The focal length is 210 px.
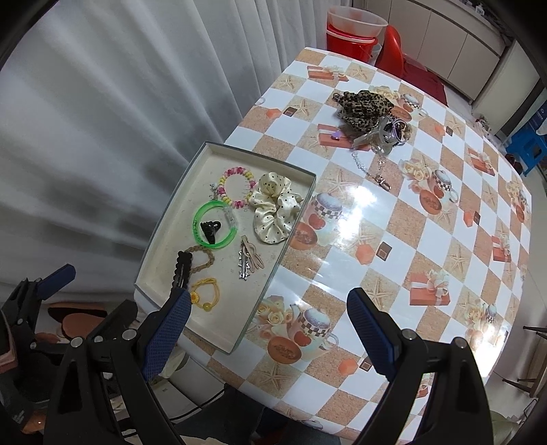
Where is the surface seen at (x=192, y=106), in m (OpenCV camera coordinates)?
(-0.209, -0.356, 0.486)

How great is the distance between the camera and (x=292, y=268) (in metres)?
0.311

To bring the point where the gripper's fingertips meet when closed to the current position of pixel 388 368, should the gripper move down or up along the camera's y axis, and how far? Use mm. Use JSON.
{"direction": "down", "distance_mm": 18}

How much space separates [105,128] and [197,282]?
1.381 ft

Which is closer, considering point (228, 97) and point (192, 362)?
point (228, 97)

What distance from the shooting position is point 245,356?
28.9cm

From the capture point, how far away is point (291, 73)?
15.38 inches

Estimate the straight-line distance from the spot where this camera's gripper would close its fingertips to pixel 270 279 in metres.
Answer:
0.159

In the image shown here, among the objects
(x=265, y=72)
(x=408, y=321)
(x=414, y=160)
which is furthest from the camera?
(x=265, y=72)

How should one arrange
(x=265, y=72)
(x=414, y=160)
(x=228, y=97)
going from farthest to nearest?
1. (x=265, y=72)
2. (x=228, y=97)
3. (x=414, y=160)

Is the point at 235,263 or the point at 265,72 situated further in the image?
the point at 265,72

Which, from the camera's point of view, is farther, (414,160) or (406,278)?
(414,160)

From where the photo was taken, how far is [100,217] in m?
0.448

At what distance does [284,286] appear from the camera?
30.7 cm

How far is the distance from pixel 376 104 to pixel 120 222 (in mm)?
721

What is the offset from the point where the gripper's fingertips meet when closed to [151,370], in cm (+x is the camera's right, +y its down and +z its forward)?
(-4.9, 2.0, -6.5)

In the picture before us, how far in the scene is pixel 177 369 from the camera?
2.678 ft

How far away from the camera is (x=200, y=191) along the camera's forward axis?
0.361m

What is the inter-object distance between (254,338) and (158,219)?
1.640 feet

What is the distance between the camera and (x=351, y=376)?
25.5cm

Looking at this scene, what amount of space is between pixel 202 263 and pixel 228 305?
0.264 feet

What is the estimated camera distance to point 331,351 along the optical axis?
271 millimetres

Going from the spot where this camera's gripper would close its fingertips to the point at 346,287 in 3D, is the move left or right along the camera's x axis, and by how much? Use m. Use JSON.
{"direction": "right", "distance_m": 0.117}

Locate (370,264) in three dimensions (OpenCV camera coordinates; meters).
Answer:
(0.156, 0.046, 0.291)

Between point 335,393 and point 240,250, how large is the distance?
0.282m

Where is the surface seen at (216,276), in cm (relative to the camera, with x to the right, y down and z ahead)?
(-8.0, 6.6, 32.1)

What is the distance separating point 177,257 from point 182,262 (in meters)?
0.025
